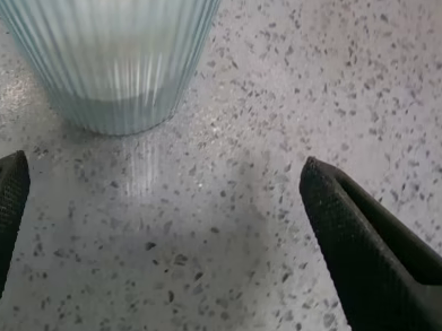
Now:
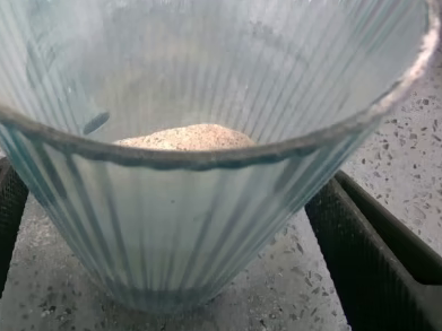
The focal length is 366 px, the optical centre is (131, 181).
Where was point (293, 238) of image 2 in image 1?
[228, 58]
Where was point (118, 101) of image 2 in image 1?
out of view
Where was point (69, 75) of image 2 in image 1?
out of view
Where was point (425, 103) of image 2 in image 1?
out of view
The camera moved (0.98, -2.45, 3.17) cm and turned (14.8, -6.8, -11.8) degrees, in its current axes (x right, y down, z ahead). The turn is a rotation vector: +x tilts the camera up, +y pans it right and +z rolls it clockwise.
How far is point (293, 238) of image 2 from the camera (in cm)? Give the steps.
Same point in image 1: (228, 58)
Lens distortion: small
Without the rotation = (228, 58) rotated by (-14.8, 6.8, 11.8) degrees = (284, 180)
Shift in y = 180 − 238 = -58 px
Pixels from centre = 180 − 181 = -1 px
Depth = (focal length × move down − pixels from centre × move ahead) ÷ shift = (366 × (-2.45) − (-1) × 3.17) ÷ (-58) = (-896.7 − (-3.17)) ÷ (-58) = -893.53 ÷ (-58) = 15.4 cm
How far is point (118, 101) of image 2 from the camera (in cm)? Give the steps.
Same point in image 1: out of view, so can't triangulate
Estimated depth ≈ 13.8 cm
